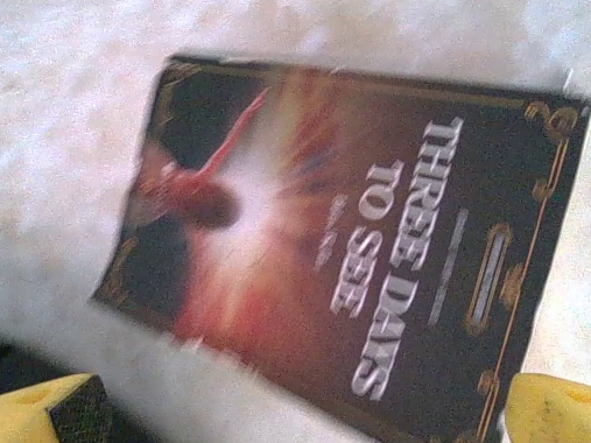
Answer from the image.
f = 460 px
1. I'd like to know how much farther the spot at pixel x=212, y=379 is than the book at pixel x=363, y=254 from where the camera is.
4.8 cm
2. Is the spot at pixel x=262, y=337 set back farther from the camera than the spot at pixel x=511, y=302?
yes
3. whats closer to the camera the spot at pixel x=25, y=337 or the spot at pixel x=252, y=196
the spot at pixel x=252, y=196
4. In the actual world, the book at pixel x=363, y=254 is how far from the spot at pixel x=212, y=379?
10.9 cm
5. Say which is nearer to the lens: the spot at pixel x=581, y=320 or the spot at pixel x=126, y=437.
the spot at pixel x=581, y=320
